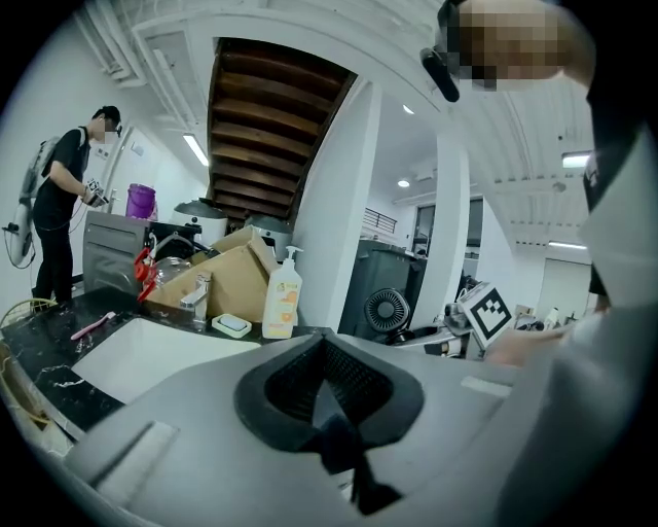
(1) Point (452,278) or point (273,232): which one is nearer the camera?
Solution: point (452,278)
(2) How far is it from point (452,278) over to point (273,232)? In m, please. Digits only.
Solution: 1.657
(3) Find the depth of point (450,252). In m, please. Digits only.
Solution: 1.048
(4) Depth reading at point (279,315)? In m, please. Digits only.
Solution: 0.466
(5) Need depth of point (209,235) from the camera. In m, please. Digits only.
Solution: 1.199
